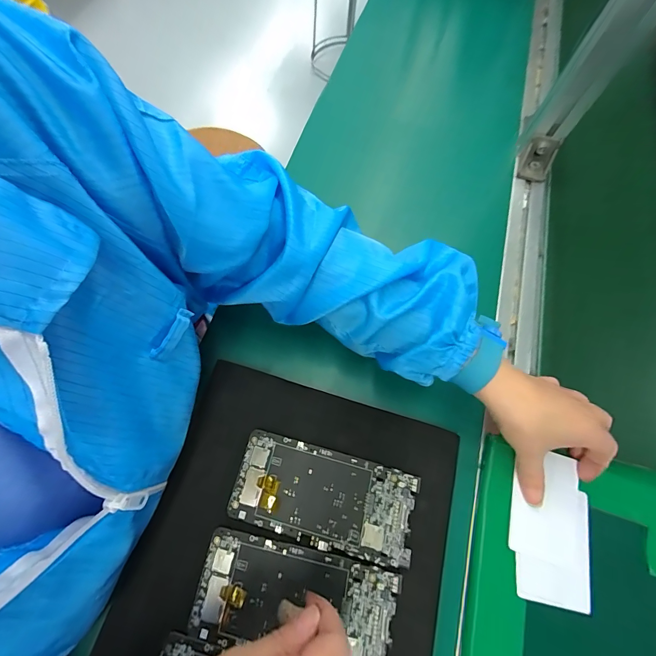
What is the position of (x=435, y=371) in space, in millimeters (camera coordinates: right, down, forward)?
(86, 34, 283)

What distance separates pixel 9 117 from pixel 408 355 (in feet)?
0.886

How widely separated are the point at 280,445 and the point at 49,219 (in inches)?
9.78

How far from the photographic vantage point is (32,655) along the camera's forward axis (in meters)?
0.201

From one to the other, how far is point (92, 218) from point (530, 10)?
3.124 feet

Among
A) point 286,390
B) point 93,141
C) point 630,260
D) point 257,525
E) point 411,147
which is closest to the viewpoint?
point 93,141

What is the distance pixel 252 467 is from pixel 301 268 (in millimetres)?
186

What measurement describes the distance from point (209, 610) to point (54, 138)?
34.0 centimetres

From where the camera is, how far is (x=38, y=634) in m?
0.200

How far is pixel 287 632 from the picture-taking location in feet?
0.725

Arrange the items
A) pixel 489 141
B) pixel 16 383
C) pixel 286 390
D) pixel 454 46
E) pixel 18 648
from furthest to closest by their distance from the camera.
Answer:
1. pixel 489 141
2. pixel 454 46
3. pixel 286 390
4. pixel 18 648
5. pixel 16 383

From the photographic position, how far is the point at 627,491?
0.323 metres

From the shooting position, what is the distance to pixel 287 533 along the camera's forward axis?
0.302 metres

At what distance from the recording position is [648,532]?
31.1cm

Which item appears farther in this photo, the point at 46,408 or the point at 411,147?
the point at 411,147

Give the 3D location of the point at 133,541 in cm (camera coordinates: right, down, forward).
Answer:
(-13.8, 14.8, 24.8)

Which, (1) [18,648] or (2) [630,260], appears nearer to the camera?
(1) [18,648]

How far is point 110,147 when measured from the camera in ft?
0.571

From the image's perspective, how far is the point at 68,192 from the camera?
16.3 centimetres

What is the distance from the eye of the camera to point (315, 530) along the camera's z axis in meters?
0.304

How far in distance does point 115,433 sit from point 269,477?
0.143 metres

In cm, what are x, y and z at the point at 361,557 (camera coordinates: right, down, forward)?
(2.6, 18.7, 29.9)

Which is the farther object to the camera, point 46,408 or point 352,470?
point 352,470
